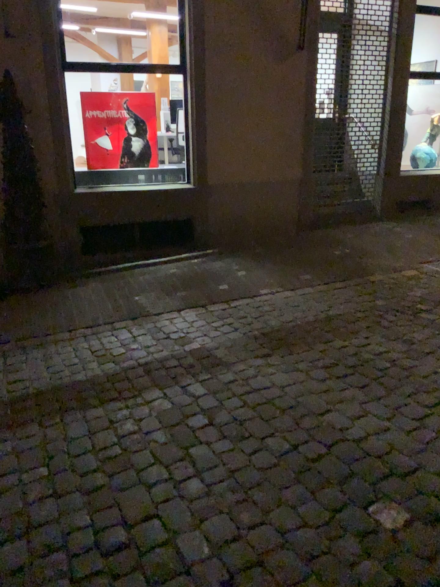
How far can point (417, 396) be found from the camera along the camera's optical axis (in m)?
2.67

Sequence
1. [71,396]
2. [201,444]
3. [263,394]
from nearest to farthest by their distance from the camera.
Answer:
[201,444]
[263,394]
[71,396]

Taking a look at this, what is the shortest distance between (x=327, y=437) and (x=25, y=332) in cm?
293

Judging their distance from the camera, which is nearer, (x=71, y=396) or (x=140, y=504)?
(x=140, y=504)

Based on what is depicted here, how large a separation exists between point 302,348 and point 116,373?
132cm

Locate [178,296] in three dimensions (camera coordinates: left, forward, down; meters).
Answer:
(0.41, 4.90, 0.09)

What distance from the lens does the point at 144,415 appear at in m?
2.77

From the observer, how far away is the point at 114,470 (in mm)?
2287

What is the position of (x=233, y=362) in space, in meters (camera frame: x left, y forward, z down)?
(-0.10, 3.37, 0.52)

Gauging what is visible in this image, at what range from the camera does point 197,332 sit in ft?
13.0

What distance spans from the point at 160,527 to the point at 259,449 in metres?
0.64

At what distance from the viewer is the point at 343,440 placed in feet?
7.75

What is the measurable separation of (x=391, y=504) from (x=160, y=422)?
127 centimetres

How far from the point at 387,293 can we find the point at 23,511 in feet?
11.5

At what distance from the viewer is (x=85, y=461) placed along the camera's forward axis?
2.38m

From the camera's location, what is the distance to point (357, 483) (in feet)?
6.72

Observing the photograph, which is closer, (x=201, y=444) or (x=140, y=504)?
(x=140, y=504)

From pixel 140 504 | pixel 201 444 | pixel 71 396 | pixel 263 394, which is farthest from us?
pixel 71 396

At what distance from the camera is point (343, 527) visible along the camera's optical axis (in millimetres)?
1831

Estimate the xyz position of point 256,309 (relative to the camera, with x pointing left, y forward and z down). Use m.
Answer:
(-0.34, 4.39, 0.20)

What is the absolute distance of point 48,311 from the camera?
15.4 feet

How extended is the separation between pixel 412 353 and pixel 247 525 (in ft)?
6.13
